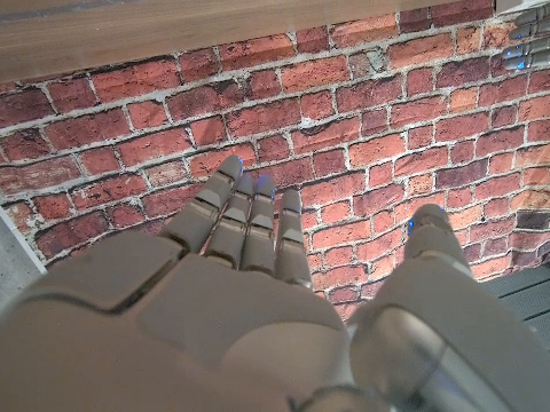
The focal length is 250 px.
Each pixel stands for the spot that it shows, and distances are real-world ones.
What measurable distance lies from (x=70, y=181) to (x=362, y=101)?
0.762m

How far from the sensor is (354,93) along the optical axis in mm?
662

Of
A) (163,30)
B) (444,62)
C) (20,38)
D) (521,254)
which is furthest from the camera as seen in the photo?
(521,254)

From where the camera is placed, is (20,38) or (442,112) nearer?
(20,38)

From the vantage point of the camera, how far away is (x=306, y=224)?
72.1cm

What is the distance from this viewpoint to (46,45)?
41.6 cm

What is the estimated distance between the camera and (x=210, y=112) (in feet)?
2.096

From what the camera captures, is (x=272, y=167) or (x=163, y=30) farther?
(x=272, y=167)

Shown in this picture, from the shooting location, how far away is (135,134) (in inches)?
25.17

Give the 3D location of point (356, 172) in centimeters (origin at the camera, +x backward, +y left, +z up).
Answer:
(-69.7, -22.5, 8.5)

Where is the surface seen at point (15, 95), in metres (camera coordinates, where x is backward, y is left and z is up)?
(-0.569, 0.560, 0.219)

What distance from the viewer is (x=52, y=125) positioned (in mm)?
600

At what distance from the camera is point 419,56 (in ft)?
2.211

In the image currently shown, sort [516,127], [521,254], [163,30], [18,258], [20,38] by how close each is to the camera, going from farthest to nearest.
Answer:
[521,254] → [516,127] → [18,258] → [163,30] → [20,38]

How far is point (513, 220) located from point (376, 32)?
762 mm

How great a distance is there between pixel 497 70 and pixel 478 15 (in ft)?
0.502

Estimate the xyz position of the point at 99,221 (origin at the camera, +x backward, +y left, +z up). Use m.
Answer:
(-0.687, 0.468, -0.039)

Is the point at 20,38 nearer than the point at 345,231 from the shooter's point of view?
Yes

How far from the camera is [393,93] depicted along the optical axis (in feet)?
2.238

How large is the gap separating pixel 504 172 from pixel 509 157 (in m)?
0.044

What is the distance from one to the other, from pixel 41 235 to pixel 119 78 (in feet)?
1.222

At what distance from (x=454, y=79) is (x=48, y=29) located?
2.914ft

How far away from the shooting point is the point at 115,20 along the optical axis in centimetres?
38.9
